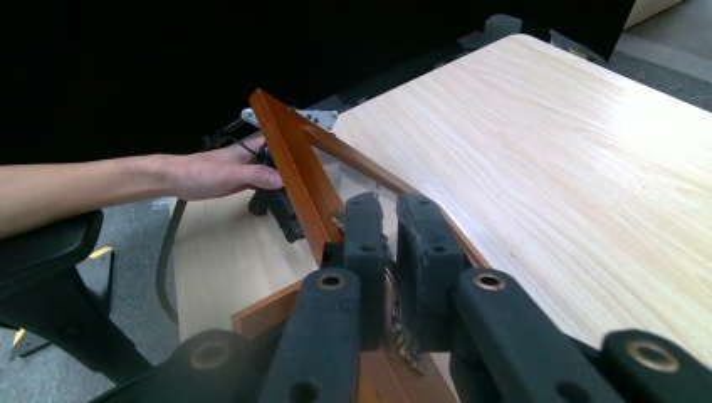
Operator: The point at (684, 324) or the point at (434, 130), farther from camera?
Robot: point at (434, 130)
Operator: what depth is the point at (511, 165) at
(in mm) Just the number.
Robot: 409
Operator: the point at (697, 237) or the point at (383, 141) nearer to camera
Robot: point at (697, 237)
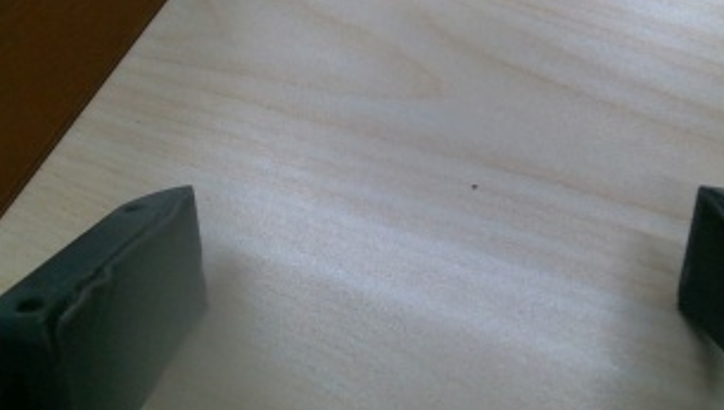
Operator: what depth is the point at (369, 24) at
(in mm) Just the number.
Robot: 149
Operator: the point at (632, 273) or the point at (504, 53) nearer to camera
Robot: point at (632, 273)
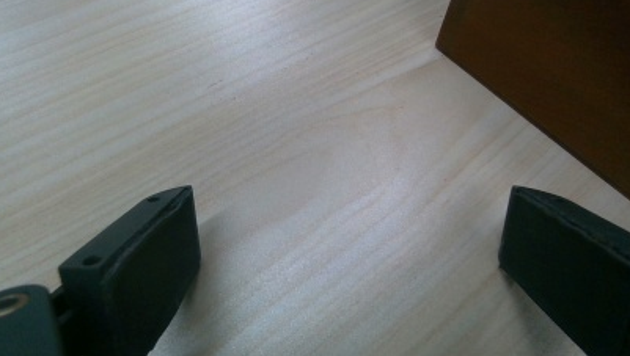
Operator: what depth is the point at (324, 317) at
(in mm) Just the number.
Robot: 108
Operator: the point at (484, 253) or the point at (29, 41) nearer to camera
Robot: point at (484, 253)
